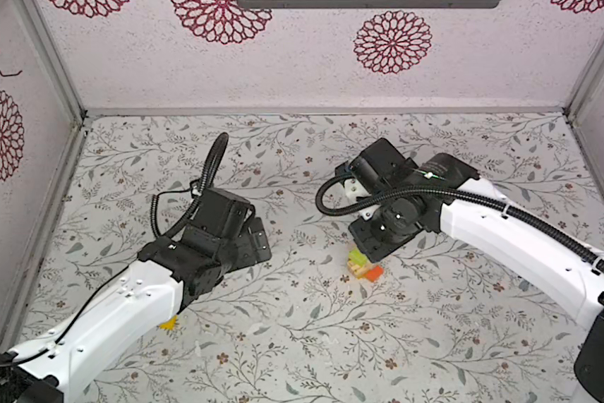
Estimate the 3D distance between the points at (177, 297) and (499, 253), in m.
0.349
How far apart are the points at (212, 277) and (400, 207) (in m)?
0.242
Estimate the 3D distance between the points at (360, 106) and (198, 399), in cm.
74.3
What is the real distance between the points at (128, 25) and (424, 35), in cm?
62.9
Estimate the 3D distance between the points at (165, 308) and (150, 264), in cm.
5.3
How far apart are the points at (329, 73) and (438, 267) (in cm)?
50.1
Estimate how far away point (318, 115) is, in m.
1.236
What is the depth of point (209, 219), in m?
0.662
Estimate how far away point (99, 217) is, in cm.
106.0
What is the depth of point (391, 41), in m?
1.155
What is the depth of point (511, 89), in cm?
125.6
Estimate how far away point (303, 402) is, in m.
0.831
